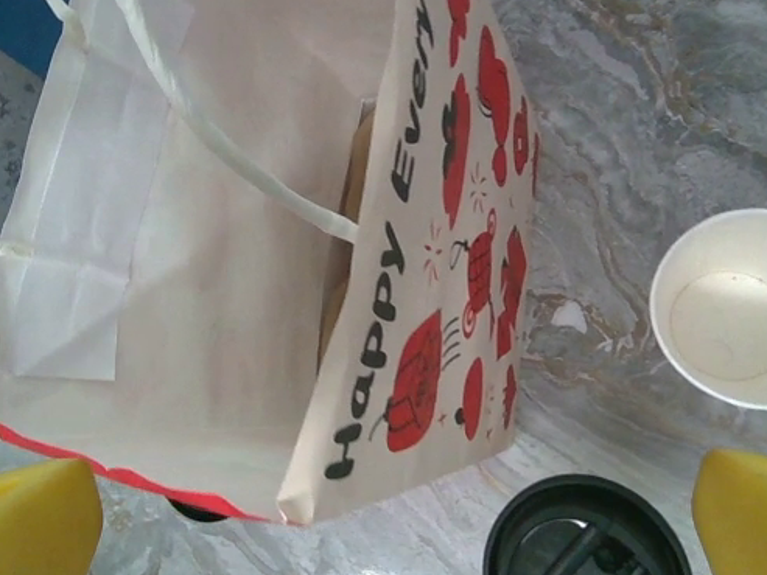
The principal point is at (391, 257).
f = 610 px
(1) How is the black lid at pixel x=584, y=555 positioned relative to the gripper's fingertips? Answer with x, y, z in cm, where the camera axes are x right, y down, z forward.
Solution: 8.0, 9.0, 16.1
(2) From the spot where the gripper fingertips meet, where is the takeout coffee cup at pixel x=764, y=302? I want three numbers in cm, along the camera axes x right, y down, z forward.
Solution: 20.7, -1.0, 24.2
